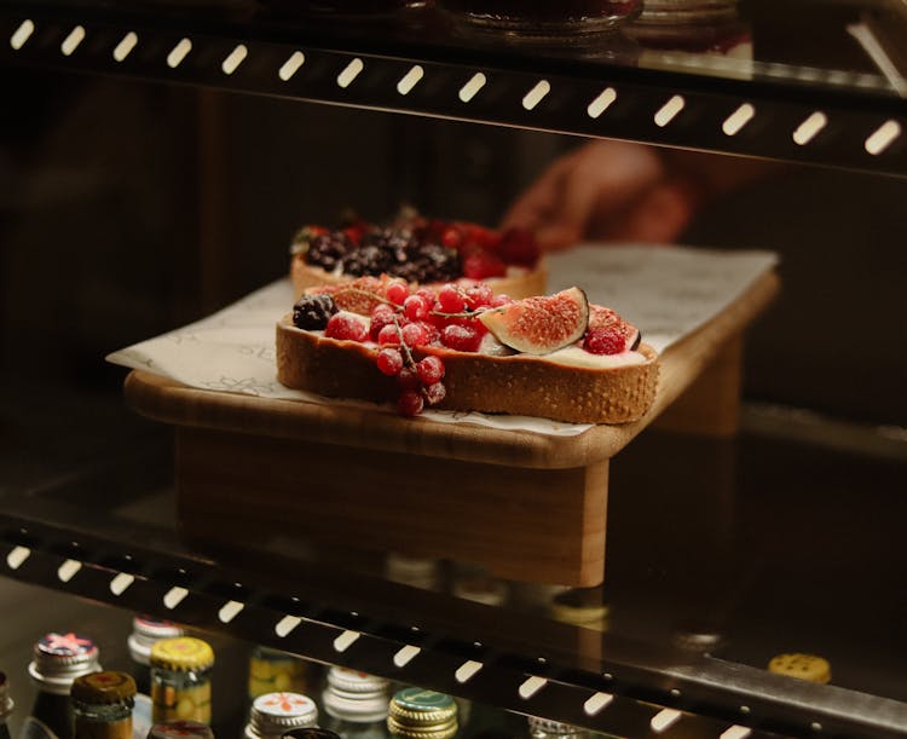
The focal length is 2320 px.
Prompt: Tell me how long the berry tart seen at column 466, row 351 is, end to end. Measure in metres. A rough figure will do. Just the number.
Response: 0.14

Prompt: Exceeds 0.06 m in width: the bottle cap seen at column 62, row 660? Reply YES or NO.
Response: NO

